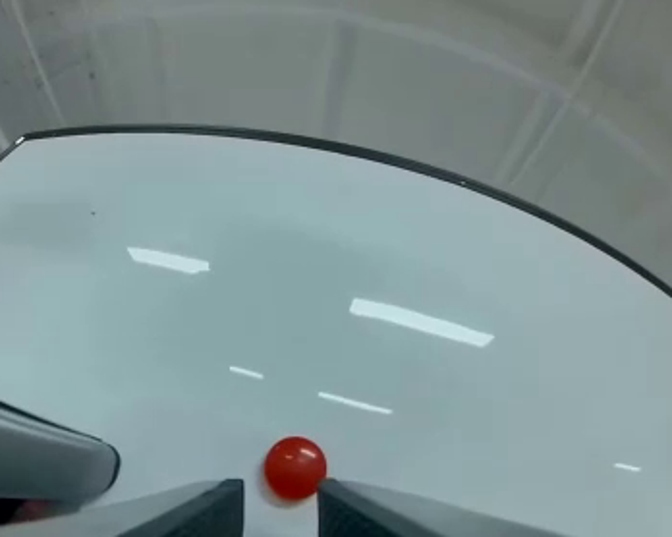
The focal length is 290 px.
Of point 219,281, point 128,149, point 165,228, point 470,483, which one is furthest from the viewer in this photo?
point 128,149

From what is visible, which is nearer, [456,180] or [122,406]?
[122,406]

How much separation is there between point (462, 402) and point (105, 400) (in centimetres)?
20.1

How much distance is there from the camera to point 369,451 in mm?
127

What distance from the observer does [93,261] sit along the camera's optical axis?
0.558 ft

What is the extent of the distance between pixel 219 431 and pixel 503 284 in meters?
0.225

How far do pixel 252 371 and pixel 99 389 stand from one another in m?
0.088

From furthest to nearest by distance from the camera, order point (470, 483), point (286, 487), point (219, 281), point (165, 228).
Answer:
point (165, 228), point (219, 281), point (470, 483), point (286, 487)

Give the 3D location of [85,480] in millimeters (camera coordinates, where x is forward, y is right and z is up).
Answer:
(66, -94, -78)

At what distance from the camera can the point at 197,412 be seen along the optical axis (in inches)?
4.80

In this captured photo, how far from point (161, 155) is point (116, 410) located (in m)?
0.256

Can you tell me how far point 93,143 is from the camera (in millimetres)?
281

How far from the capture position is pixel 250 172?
0.259 metres

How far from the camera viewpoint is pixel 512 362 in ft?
0.588

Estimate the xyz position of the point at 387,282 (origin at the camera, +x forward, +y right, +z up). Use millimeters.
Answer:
(200, 35, -9)

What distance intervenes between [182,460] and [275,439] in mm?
47

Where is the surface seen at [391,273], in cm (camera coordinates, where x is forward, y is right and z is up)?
(20.6, 3.8, -0.3)

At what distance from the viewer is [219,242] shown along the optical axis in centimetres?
19.8

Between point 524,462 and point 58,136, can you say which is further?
point 58,136

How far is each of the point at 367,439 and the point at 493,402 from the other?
8.3 centimetres

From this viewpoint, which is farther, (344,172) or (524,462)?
(344,172)

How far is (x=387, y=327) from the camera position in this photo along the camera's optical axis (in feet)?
0.580

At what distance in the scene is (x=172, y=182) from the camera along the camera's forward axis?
23.9cm
